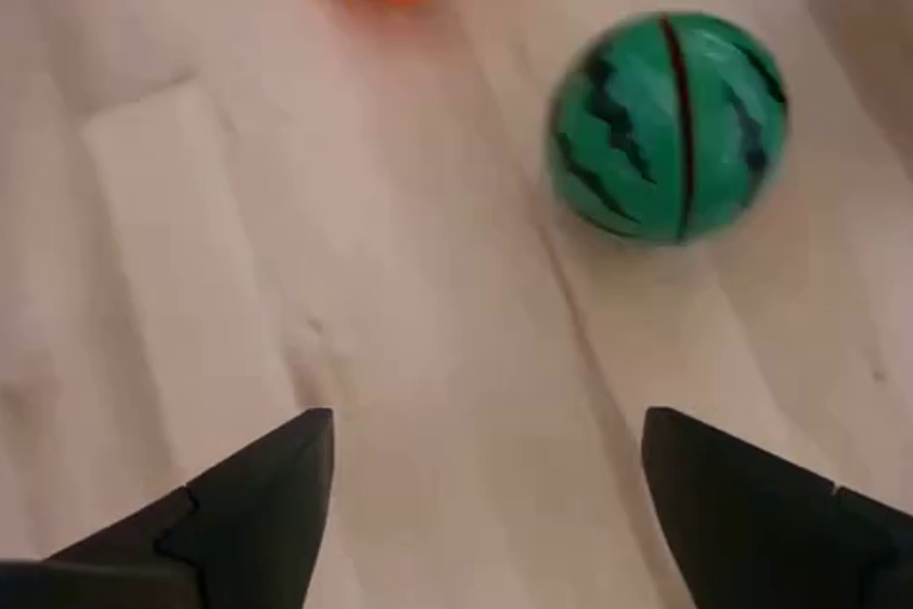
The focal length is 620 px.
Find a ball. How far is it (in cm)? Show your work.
Position in the image: (669, 122)
Edges: (549, 128), (786, 128)
Size in pixels = 786 - 549 = 237 px
True size ≈ 5.6 cm
Distance = focal length · true size / size in pixels = 620 · 5.6 / 237 = 14.6 cm
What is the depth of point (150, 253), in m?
0.20
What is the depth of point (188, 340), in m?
0.19
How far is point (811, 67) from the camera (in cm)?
20.3
